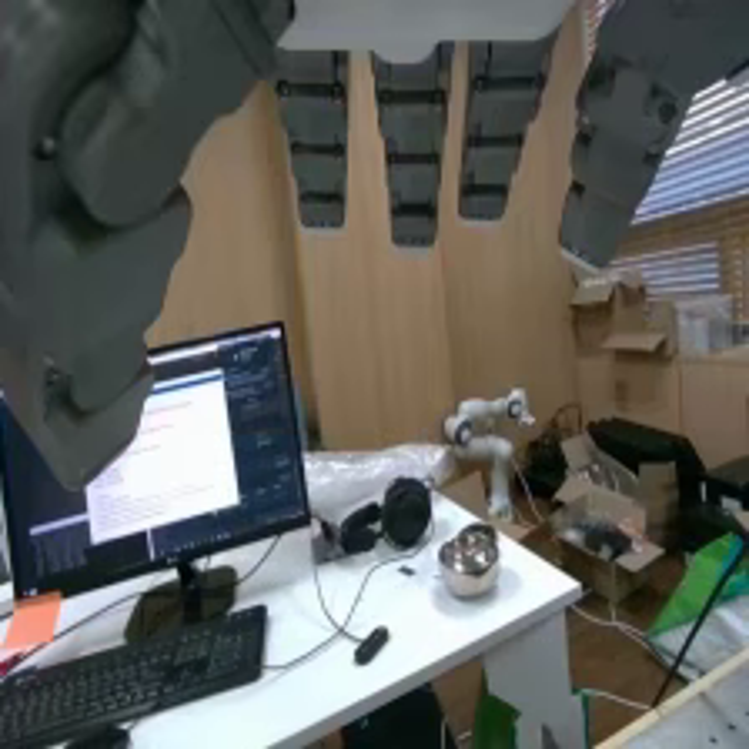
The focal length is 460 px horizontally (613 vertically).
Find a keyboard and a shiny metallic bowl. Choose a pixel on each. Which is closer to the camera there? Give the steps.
Keyboard: at (128, 683), depth ≈ 72.2 cm
Shiny metallic bowl: at (469, 563), depth ≈ 80.1 cm
Comparison: 72.2 < 80.1
Closer to the camera: keyboard
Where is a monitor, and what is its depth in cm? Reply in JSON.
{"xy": [215, 463], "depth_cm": 91.9}
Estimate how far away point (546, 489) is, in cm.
282.7
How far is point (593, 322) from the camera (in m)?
3.102
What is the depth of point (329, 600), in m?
0.861
